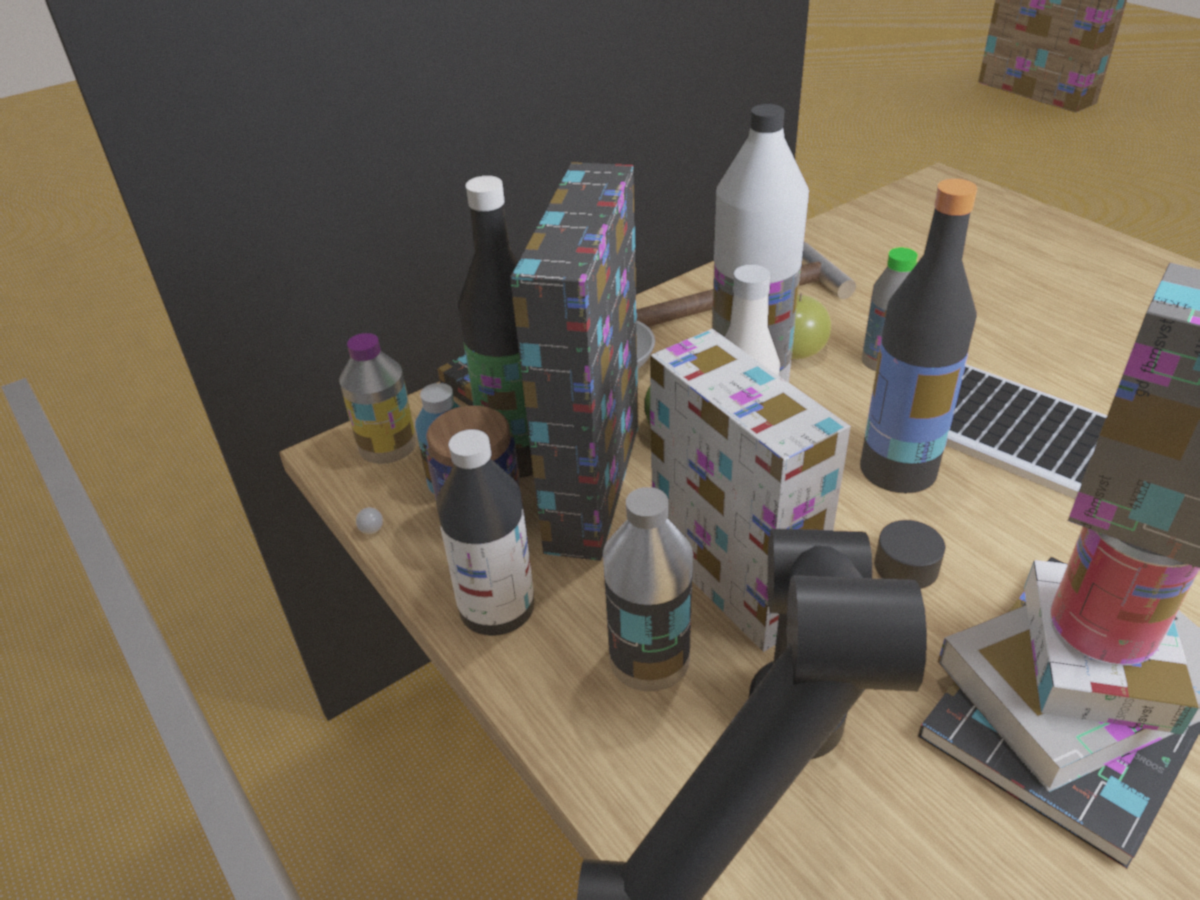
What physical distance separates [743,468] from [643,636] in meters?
0.149

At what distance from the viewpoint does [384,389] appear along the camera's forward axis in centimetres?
95.4

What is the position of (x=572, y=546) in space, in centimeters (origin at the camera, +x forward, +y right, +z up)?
(88.5, -2.5, -8.8)

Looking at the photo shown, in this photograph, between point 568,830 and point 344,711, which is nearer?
point 568,830

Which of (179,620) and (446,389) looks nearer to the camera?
(446,389)

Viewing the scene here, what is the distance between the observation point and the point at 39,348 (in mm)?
2764

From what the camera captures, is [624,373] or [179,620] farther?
[179,620]

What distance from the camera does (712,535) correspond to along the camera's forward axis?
79.9 centimetres

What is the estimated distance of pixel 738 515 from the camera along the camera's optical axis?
29.53 inches

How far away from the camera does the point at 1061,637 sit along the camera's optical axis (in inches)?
27.73

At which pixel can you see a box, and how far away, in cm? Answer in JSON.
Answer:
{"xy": [739, 467], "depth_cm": 72.1}

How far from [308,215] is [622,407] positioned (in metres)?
0.576

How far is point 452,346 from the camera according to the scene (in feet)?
4.917

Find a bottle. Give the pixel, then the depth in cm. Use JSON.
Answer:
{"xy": [761, 228], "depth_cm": 91.7}

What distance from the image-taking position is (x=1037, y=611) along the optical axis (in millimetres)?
735

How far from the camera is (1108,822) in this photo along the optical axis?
66.3cm

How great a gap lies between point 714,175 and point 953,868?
4.108 feet

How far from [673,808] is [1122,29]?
5.013 meters

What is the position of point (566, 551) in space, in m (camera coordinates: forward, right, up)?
(0.891, -0.031, -0.094)
